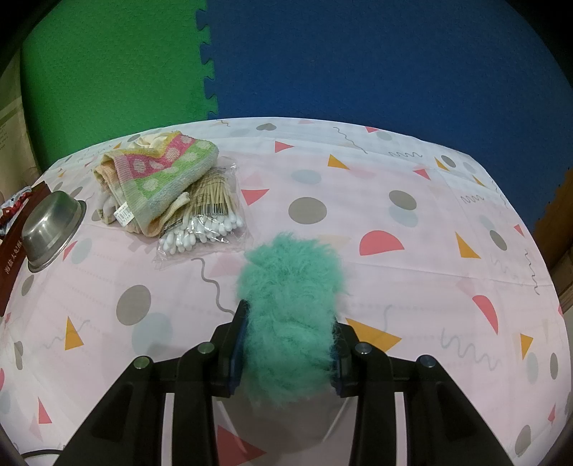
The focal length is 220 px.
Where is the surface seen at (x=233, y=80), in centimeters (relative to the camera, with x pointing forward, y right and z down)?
(29.7, -8.7, -29.3)

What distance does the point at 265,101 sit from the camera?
0.322 meters

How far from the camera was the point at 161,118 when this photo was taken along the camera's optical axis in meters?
0.347

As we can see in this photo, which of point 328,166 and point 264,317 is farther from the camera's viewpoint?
point 328,166

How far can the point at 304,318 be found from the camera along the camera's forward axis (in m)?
0.095

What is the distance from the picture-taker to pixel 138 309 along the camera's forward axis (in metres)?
0.121

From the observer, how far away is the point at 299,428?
0.082 m

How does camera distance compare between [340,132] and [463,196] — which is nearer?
[463,196]

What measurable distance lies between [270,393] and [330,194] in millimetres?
169

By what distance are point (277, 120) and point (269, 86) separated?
70 millimetres

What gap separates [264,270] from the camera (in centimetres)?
11.5

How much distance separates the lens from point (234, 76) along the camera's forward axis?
0.957 feet

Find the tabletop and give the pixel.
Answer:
[358, 201]

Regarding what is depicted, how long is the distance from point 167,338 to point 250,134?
0.918 ft

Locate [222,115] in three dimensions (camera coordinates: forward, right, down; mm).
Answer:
(351, -114, -249)

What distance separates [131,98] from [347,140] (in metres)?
0.449

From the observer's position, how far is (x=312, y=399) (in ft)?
0.302

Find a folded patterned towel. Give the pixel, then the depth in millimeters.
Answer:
(158, 179), 146 millimeters
